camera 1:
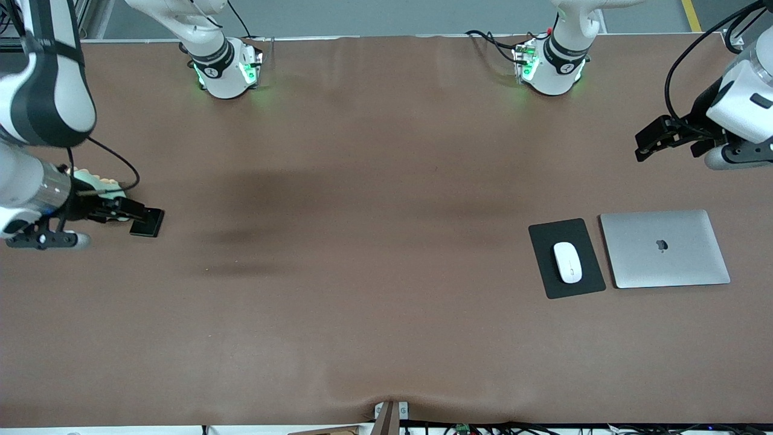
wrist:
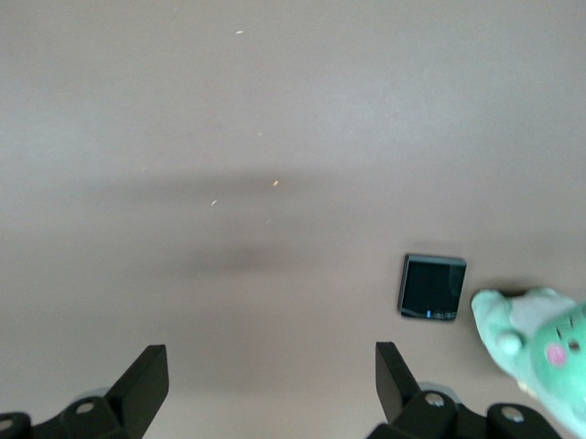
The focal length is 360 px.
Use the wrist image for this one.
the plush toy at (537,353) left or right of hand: Right.
